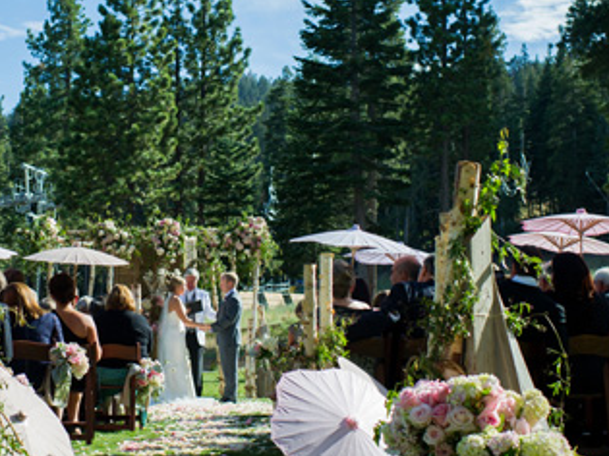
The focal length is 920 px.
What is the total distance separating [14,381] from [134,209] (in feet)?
105

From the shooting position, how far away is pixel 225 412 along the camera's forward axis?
10839 millimetres

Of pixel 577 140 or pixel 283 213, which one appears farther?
pixel 577 140

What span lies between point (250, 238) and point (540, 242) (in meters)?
5.23

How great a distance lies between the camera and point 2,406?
4.36 metres

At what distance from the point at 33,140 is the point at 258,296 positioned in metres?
34.4

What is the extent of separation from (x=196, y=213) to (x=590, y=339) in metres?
35.7

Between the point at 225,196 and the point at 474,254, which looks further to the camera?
the point at 225,196

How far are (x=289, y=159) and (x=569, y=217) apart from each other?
2540 centimetres

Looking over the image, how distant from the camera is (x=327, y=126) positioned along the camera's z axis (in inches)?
1459

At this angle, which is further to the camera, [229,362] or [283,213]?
[283,213]

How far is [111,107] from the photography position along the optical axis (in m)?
34.8

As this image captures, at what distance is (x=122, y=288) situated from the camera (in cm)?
884

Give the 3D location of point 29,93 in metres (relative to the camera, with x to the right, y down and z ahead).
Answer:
(-14.44, -7.09, 46.97)

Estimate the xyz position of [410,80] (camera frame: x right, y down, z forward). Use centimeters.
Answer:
(427, -603, 3807)

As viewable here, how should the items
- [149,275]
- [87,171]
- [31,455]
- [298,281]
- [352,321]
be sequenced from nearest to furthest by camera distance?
[31,455], [352,321], [149,275], [87,171], [298,281]

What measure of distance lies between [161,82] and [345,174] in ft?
27.0

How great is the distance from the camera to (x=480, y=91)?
128 ft

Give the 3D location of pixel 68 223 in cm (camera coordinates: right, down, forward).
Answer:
(-886, -17, 3387)

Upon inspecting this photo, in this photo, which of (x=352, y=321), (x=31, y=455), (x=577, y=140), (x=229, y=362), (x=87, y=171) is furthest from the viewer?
(x=577, y=140)

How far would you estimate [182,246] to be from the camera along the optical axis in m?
16.0

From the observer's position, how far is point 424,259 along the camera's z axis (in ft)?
29.8

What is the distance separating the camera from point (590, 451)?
7.24m
